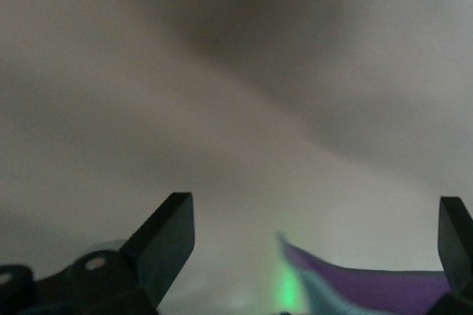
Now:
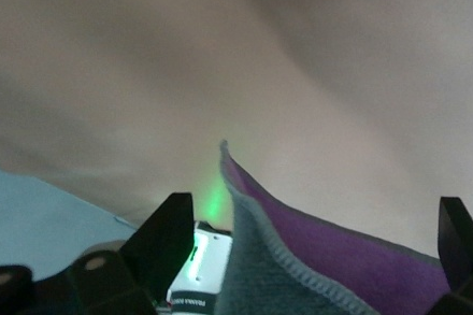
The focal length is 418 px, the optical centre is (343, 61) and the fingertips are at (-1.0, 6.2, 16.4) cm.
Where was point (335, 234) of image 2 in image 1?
[389, 278]
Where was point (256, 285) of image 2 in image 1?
out of view
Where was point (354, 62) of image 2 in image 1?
[364, 129]
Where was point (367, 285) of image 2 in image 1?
[419, 311]
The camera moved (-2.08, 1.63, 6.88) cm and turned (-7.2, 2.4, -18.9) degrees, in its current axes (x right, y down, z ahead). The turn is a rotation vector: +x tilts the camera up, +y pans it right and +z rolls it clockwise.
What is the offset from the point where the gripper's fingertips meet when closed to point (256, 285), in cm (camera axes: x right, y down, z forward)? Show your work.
Same point in image 1: out of view, so can't triangulate
Depth by eye ≈ 14.9 cm
Right of the camera = (x - centre x) · depth / focal length = (256 - 343) · 14.9 / 418 = -3.1 cm
Down from the camera = (y - centre y) · depth / focal length = (285 - 61) · 14.9 / 418 = 8.0 cm
From the fingertips = (right, down, depth) - fingertips = (-3.1, 8.0, 14.9) - (-1.0, 6.2, 16.4) = (-2.1, 1.8, -1.5) cm
Between the fingers? maybe
